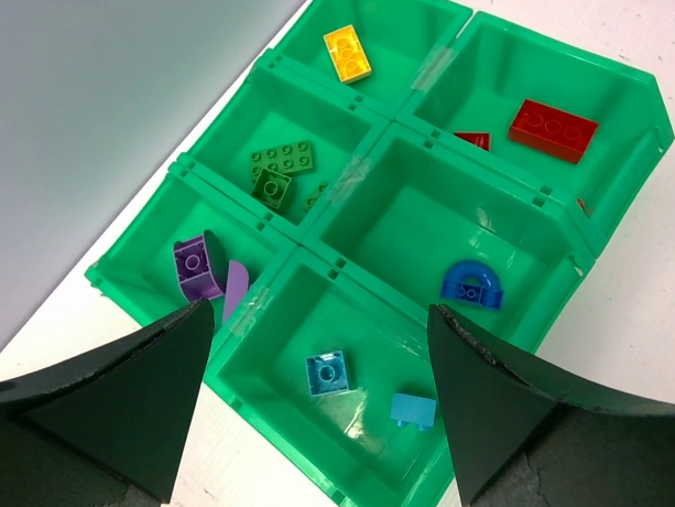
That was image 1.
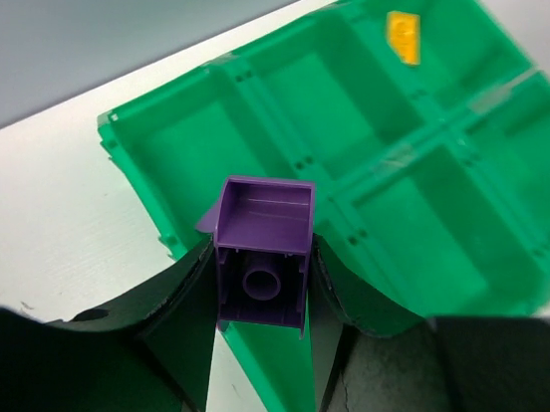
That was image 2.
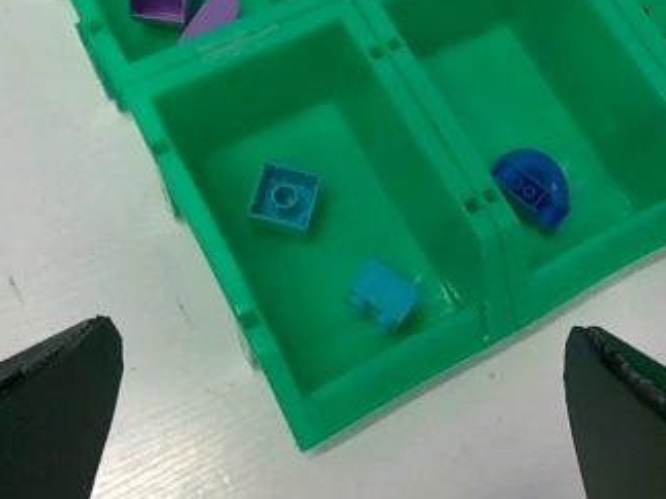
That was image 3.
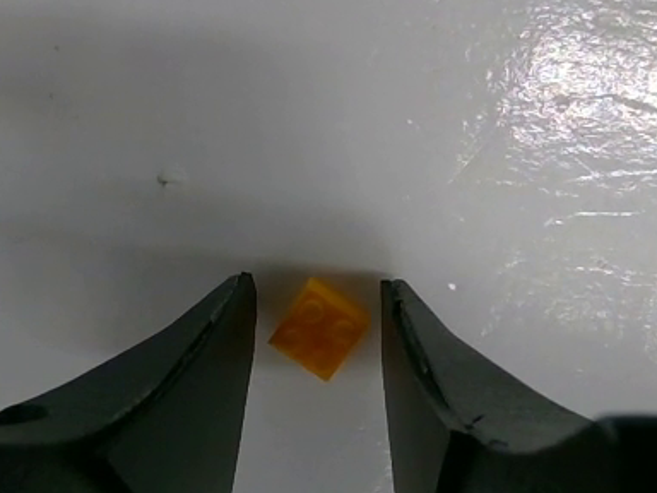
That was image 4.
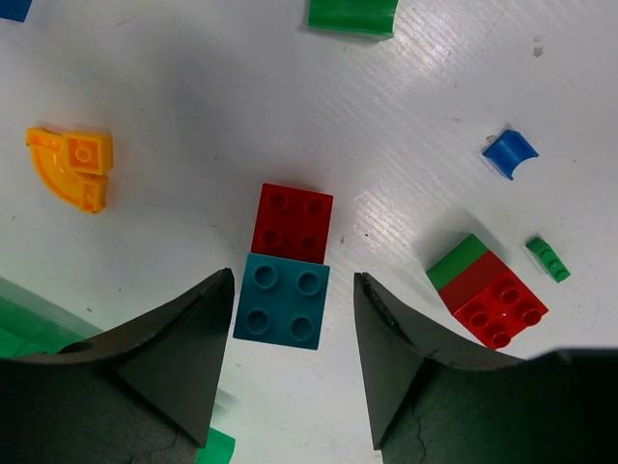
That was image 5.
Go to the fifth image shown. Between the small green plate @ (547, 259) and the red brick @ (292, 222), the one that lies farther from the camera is the small green plate.
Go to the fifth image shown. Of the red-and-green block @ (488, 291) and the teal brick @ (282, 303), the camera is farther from the red-and-green block.
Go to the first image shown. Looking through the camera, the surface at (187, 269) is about 15.0 in away.
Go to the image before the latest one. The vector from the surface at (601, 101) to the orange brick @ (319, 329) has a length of 3.0 in.
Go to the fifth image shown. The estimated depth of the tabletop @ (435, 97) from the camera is 6.5 in.
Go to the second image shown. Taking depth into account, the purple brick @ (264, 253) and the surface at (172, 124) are 11.1 in apart.
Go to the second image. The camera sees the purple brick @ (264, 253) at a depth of 5.2 in.
